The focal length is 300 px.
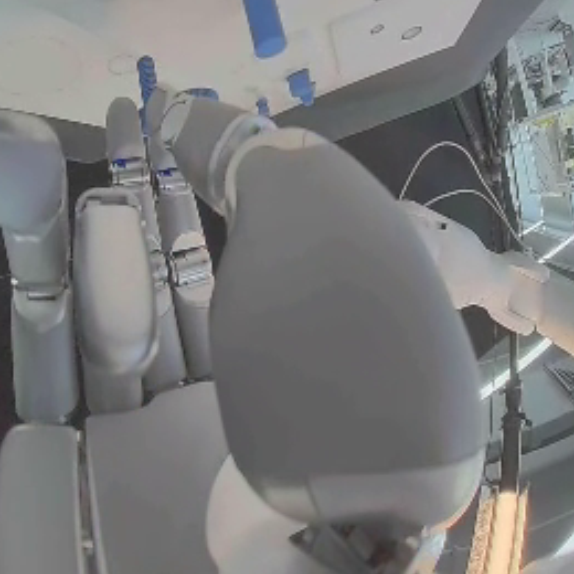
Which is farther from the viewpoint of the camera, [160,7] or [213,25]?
[213,25]

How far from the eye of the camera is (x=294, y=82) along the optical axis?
25.9cm

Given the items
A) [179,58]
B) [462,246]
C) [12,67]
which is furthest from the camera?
[462,246]

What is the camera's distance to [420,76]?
40.8cm

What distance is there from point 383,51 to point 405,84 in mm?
190

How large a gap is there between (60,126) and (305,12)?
241mm

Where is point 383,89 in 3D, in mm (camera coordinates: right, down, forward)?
(162, -243, 424)

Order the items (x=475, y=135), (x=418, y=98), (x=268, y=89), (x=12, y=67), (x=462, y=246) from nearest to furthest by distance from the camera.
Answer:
(x=12, y=67)
(x=268, y=89)
(x=462, y=246)
(x=418, y=98)
(x=475, y=135)

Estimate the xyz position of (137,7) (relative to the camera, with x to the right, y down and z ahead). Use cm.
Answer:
(-8.2, -12.4, 12.1)

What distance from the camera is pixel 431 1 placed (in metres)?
0.195

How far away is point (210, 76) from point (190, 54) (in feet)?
0.142

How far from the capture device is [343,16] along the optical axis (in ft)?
0.634

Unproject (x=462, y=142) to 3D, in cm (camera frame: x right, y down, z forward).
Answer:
(49.0, -28.5, 70.8)

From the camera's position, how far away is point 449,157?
72.6 cm

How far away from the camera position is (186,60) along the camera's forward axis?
19.2 centimetres

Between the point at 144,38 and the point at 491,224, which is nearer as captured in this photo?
the point at 144,38

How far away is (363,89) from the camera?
15.51 inches

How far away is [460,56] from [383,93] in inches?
5.47

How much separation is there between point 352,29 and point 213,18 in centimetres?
12.8

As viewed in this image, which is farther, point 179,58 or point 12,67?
point 179,58

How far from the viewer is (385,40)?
247 mm

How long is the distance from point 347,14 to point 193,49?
4.93 inches

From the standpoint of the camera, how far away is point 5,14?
77 mm
